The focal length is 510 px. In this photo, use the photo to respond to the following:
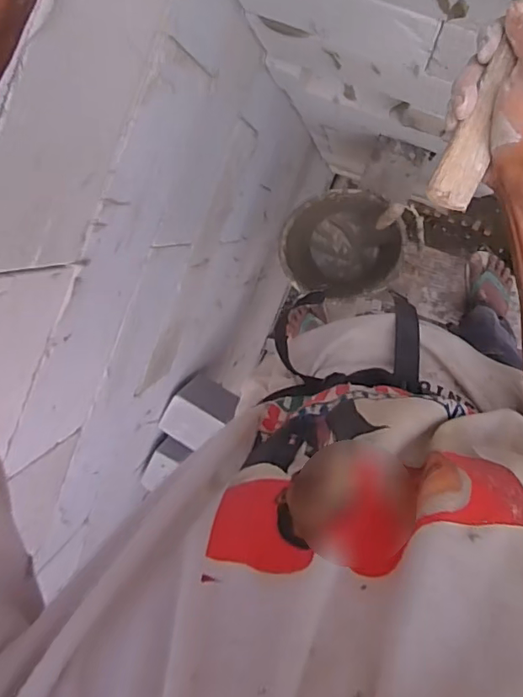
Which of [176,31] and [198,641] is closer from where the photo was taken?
[198,641]

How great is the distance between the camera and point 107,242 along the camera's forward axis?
26.87 inches

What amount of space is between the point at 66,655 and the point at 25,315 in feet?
1.49

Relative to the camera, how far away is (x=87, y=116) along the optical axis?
507 mm

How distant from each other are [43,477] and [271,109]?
2.725 ft

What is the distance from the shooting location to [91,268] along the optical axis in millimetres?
680

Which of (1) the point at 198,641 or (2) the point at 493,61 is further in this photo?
(2) the point at 493,61

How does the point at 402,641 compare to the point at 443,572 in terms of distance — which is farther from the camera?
the point at 443,572

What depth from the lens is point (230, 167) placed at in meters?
1.01

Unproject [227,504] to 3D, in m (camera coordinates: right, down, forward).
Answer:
(-0.014, 0.074, 0.287)

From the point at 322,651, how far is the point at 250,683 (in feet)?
0.09

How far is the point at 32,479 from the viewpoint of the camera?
810mm

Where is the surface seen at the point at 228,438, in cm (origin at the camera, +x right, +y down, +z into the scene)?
(-1.9, 5.5, 37.5)

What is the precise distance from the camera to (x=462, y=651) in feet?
0.67

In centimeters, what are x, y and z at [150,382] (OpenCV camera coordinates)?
(-22.2, 5.3, 116.6)

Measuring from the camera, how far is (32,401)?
0.71 meters

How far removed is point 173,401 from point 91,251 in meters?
0.73

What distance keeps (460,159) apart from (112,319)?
0.60 m

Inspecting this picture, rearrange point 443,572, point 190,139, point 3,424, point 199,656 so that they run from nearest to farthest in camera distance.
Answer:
point 199,656 < point 443,572 < point 3,424 < point 190,139

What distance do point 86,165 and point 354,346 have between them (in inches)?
13.47

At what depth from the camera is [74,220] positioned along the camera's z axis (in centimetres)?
59.0

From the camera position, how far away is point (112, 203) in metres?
0.65

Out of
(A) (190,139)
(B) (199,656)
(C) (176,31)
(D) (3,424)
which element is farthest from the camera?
(A) (190,139)
